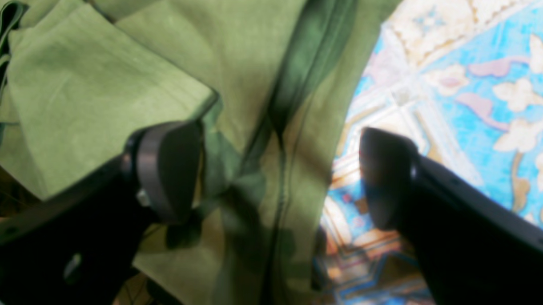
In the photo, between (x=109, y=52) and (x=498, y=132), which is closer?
(x=498, y=132)

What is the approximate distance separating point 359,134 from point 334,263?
6.8 centimetres

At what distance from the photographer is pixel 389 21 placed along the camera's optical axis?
0.350ft

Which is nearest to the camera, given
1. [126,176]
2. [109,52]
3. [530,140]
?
[126,176]

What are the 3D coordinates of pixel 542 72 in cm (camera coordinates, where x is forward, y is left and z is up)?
(8.9, -10.3, 3.1)

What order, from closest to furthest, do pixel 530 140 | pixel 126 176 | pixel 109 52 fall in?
pixel 126 176 → pixel 530 140 → pixel 109 52

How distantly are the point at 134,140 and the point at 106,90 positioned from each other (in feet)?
0.216

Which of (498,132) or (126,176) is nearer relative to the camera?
(126,176)

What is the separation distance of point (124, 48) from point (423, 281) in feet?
0.589

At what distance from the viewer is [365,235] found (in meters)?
0.120

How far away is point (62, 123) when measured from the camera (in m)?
0.122

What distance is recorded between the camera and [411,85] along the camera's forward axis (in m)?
0.106

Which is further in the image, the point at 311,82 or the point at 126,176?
the point at 311,82

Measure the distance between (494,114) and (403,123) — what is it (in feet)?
0.109

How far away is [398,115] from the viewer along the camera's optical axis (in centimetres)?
10.9

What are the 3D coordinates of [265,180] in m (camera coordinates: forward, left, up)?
(0.105, 0.002, -0.012)

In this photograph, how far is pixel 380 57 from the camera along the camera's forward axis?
10.9 cm

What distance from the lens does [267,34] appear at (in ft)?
0.302

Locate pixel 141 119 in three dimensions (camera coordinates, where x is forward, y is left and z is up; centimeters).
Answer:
(11.3, 6.0, 1.5)

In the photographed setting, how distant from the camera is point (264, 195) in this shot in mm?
105

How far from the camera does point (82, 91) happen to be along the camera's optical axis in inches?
4.75

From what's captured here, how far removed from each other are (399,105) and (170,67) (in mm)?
106

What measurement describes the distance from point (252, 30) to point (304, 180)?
62mm
